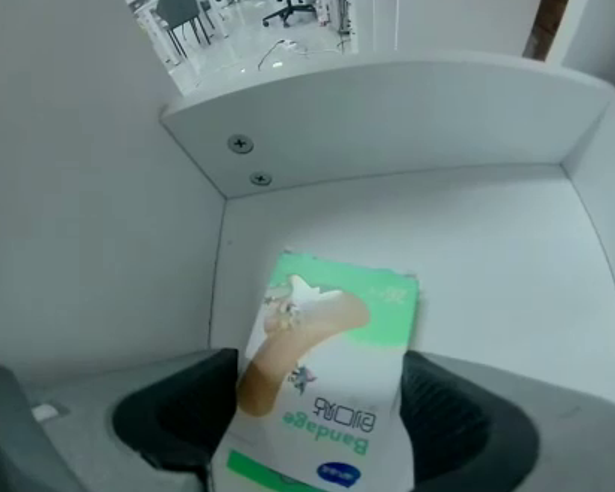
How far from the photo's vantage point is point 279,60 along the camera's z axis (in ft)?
4.550

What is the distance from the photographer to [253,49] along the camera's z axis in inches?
62.37

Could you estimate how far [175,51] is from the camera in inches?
74.65

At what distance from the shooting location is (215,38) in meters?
2.012

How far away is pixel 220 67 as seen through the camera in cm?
154.3

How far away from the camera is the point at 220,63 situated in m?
1.593
